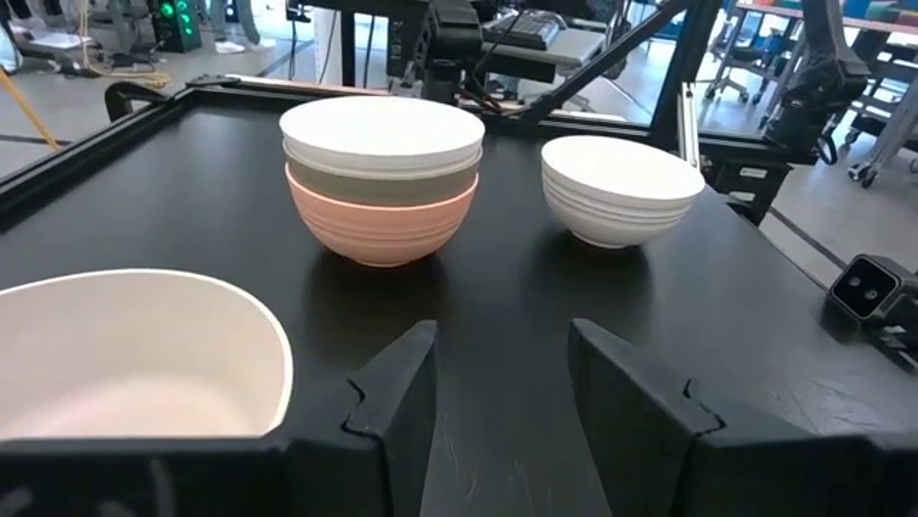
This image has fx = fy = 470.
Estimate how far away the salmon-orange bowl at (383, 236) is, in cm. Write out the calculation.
Actual span ~ 11.7 cm
Opposite edges: (302, 215), (461, 222)
Span in the image = sqrt((461 - 302)**2 + (222 - 215)**2) = 159 px
Distance = focal length * actual span / span in the image = 470 * 11.7 / 159 = 34.6 cm
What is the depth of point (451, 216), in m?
0.339
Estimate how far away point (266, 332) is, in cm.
22.5
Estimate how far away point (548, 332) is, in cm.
34.8
